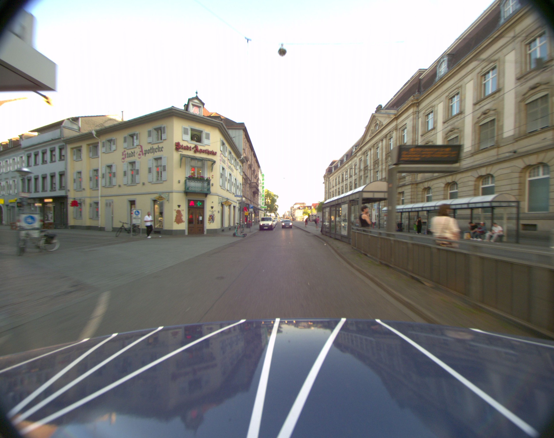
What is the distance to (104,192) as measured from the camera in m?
19.8

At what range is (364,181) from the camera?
40731 mm

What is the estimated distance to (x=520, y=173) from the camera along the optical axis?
14837 mm

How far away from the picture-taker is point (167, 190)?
1736 cm

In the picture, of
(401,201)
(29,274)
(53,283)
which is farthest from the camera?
(401,201)

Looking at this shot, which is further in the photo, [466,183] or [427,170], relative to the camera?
[466,183]

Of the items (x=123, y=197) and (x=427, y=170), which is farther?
(x=123, y=197)

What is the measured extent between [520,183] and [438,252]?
19.8 m

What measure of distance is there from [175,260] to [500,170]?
24.6 m

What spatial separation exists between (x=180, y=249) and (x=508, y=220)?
23876 mm

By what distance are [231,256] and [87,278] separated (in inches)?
178

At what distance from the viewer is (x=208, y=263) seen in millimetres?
7384

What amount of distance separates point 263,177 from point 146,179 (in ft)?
139

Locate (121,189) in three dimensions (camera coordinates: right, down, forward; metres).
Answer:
(-14.96, -3.01, 18.64)

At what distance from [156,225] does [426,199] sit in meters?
31.0

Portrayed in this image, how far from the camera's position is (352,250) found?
8.15m

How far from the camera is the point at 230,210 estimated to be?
23.5 m

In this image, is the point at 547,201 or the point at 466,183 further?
the point at 466,183

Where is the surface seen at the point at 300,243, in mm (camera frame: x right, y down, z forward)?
(1458, 1477, 12704)

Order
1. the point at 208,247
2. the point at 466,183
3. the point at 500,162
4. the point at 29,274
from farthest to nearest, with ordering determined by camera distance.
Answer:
the point at 466,183 → the point at 500,162 → the point at 208,247 → the point at 29,274

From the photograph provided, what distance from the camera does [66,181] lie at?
22.8 metres

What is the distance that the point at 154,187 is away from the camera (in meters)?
16.9

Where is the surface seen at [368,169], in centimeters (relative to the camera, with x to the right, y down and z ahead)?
(1806, -1024, 3879)
